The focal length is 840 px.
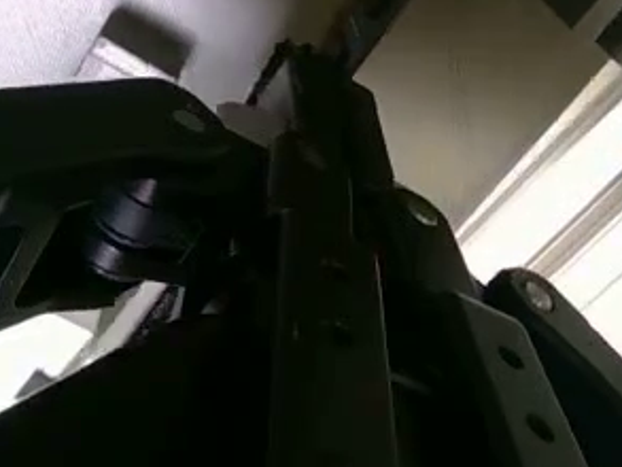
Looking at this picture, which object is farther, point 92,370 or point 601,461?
point 601,461

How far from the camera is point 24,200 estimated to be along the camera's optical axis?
0.293ft

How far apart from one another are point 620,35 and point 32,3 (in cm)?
10.9

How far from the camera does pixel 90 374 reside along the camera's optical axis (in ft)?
0.252

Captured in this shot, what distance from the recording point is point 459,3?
0.517 ft

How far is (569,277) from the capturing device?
20.7 centimetres

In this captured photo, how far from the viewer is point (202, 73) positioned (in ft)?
0.539

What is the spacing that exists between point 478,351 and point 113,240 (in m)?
0.045

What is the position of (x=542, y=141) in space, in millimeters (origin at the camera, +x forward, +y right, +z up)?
(183, 50, 20)

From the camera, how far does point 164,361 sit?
82 millimetres

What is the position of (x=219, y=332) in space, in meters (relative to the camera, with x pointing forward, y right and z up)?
(0.089, -0.010, -0.010)

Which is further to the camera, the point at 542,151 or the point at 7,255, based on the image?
the point at 542,151

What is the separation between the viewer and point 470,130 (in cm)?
17.4

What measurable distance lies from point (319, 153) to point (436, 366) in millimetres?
38

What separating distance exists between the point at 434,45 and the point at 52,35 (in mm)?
74

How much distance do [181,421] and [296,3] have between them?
10.2 centimetres

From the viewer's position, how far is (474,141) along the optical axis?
176mm

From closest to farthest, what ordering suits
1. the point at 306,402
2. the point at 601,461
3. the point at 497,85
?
the point at 306,402
the point at 601,461
the point at 497,85

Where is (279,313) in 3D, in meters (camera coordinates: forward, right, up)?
(0.082, -0.003, -0.008)

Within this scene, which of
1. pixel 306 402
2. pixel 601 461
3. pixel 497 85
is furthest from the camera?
pixel 497 85

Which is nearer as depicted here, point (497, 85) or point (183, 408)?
point (183, 408)

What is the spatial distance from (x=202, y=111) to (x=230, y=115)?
0.011m

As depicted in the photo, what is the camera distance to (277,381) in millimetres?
73
